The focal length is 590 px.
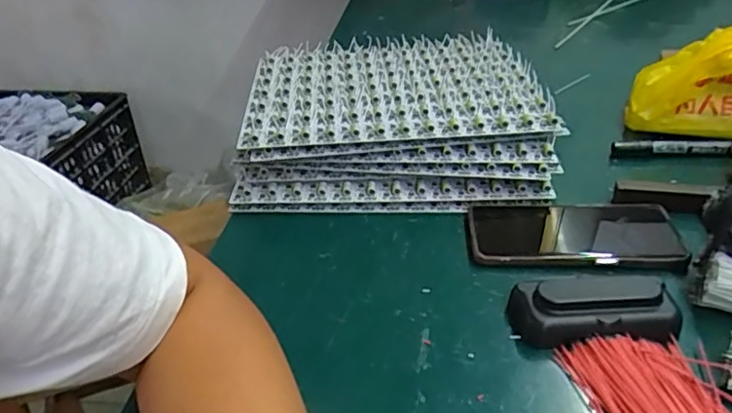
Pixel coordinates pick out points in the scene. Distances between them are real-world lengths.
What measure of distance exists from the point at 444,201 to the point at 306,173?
0.13m

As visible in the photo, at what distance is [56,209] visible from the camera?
0.26 meters

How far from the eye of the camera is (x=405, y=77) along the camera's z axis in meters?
0.65

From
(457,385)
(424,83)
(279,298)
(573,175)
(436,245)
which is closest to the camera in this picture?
(457,385)

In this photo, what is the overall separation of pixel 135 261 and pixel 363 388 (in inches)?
6.57

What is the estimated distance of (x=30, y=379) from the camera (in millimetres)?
283

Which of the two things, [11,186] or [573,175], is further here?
[573,175]

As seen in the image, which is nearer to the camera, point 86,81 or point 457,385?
point 457,385

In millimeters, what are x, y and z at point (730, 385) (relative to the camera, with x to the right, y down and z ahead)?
(219, 107, 356)

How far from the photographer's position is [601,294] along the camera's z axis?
1.308 feet

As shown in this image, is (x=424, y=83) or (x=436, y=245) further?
(x=424, y=83)

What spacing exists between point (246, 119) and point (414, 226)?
0.20 meters

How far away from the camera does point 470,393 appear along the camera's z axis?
1.214 feet

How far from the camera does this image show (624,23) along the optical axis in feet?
3.24

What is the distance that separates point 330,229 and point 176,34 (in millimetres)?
1215

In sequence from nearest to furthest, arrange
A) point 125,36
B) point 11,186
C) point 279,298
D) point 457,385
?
point 11,186 → point 457,385 → point 279,298 → point 125,36

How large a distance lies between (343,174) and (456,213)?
110 millimetres

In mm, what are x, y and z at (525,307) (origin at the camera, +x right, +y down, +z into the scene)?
(110, 69, 408)

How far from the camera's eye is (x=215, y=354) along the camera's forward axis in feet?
1.00

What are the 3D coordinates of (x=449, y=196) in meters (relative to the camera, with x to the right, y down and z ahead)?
(0.076, -0.009, 0.540)

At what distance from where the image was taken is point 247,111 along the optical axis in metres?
0.59

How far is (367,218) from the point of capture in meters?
0.54

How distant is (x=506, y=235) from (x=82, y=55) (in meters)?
1.44
